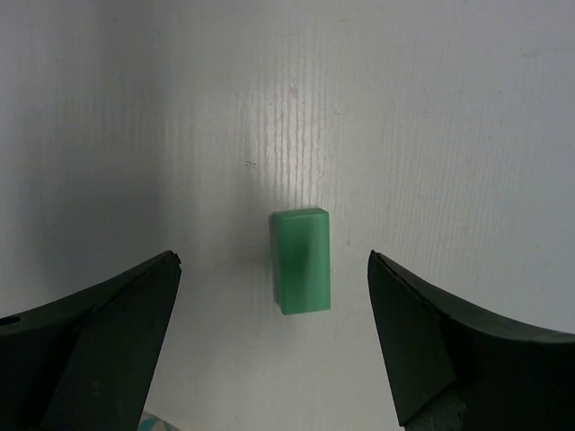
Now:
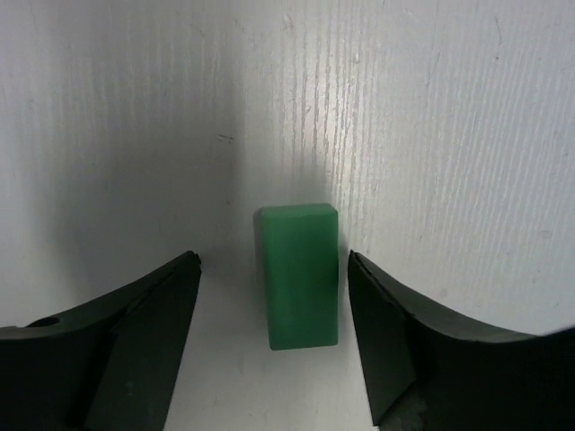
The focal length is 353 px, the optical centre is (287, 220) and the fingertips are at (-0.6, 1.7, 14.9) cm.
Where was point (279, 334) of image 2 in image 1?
[289, 304]
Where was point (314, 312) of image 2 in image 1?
[314, 285]
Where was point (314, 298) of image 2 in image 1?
[313, 275]
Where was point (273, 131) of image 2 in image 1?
[282, 159]
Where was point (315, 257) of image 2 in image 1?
[314, 246]
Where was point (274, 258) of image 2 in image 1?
[286, 247]
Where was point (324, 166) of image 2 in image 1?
[317, 182]
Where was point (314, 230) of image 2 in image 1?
[312, 227]
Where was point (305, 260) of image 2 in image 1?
[307, 248]
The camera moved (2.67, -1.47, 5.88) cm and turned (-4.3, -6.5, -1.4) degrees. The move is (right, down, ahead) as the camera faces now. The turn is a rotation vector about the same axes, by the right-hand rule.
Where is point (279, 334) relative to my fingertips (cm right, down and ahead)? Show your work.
Match in image 1: (289, 304)
Lens distortion: small
With the camera's turn undone = (289, 304) rotated by (4.3, 6.5, 1.4) degrees = (327, 277)
Shift in y = 277 - 334 = -57 px
Pixels from centre = 277 - 220 = 57 px
Depth = (focal length · move down - pixels from centre · move ahead) / shift = (353 · (-1.47) - 57 · 5.88) / (-57) = (-518.91 - 335.16) / (-57) = -854.07 / (-57) = 15.0 cm
Right of the camera = (x - centre x) · depth / focal length = (279 - 287) · 15.0 / 353 = -0.3 cm
Down from the camera = (y - centre y) · depth / focal length = (334 - 220) · 15.0 / 353 = 4.8 cm
Offset = (right, down, depth) - fingertips = (-0.3, 4.8, 15.0) - (-0.6, 1.7, 14.9) = (0.3, 3.1, 0.1) cm
Would closing now pinch that exact spot? no
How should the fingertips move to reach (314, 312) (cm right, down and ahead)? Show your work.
Match in image 1: (314, 285)
Lens distortion: small
With the camera's turn undone = (314, 285) rotated by (4.3, 6.5, 1.4) degrees = (353, 260)
Shift in y = 260 - 312 = -52 px
Pixels from centre = 260 - 220 = 40 px
Depth = (focal length · move down - pixels from centre · move ahead) / shift = (353 · (-1.47) - 40 · 5.88) / (-52) = (-518.91 - 235.2) / (-52) = -754.11 / (-52) = 14.5 cm
Right of the camera = (x - centre x) · depth / focal length = (314 - 287) · 14.5 / 353 = 1.1 cm
Down from the camera = (y - centre y) · depth / focal length = (312 - 220) · 14.5 / 353 = 3.8 cm
Offset = (right, down, depth) - fingertips = (1.1, 3.8, 14.5) - (-0.6, 1.7, 14.9) = (1.7, 2.1, -0.4) cm
Would closing now pinch that exact spot? yes
